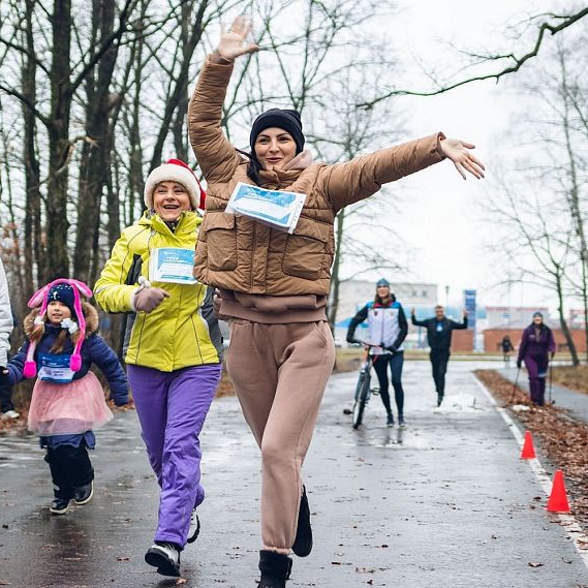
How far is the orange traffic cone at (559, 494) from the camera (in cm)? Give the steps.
Opposite edges: (557, 469), (557, 513)
Physical span: about 31.6 cm
Span in pixels = 513 - 469 = 44 px
Focal length: about 1170 px
Depth = focal length * physical span / span in pixels = 1170 * 31.6 / 44 = 840.3 cm
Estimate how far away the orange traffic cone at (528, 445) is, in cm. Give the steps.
Opposite edges: (529, 431), (524, 459)
Physical span: about 30.7 cm
Span in pixels = sqrt((529 - 524)^2 + (459 - 431)^2) = 28 px
Depth = focal length * physical span / span in pixels = 1170 * 30.7 / 28 = 1282.8 cm
